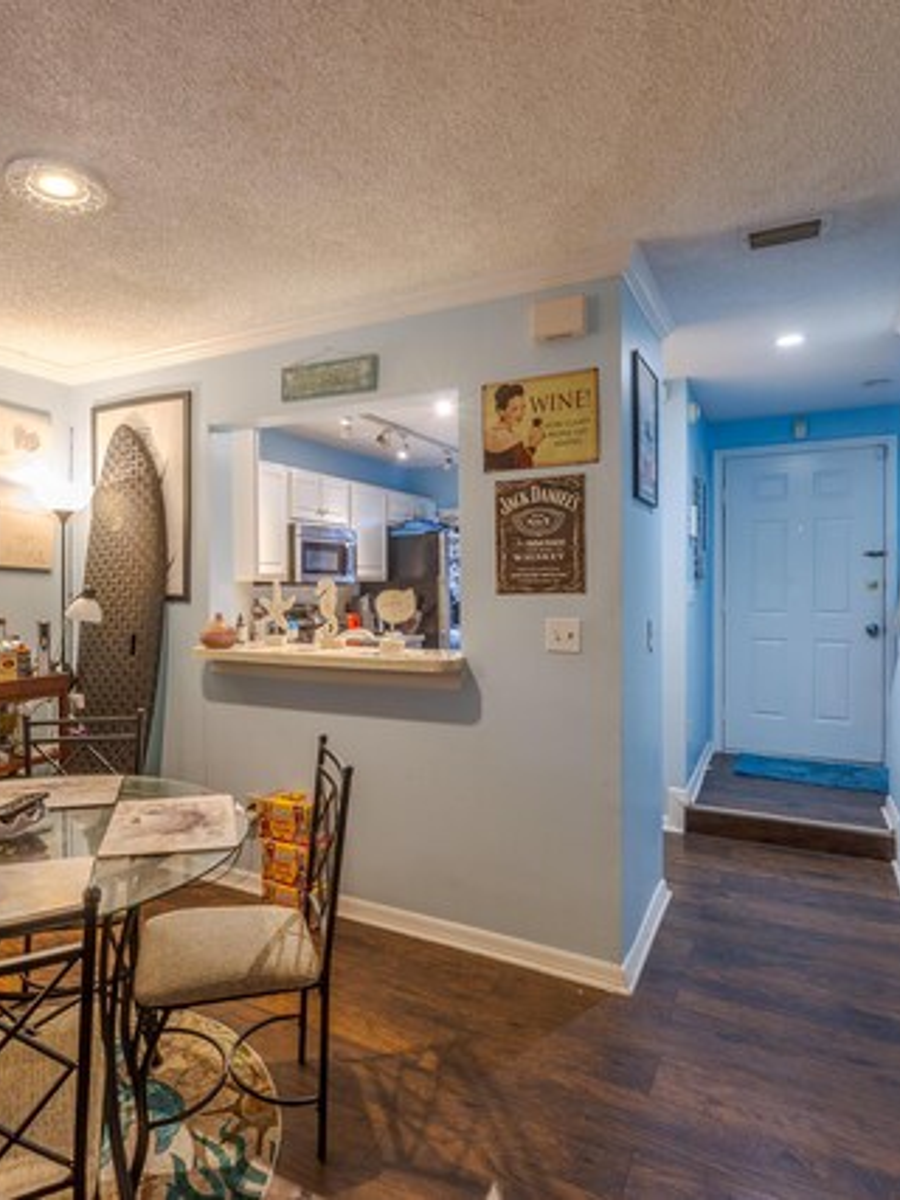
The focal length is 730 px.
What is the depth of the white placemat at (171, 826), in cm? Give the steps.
Opposite edges: (105, 831), (246, 820)
Real size ≈ 34.9 cm
Size in the image = √((246 − 105)² + (831 − 820)²) = 141 px
Distance from the camera = focal length × real size / size in the image = 730 × 34.9 / 141 = 180.7 cm
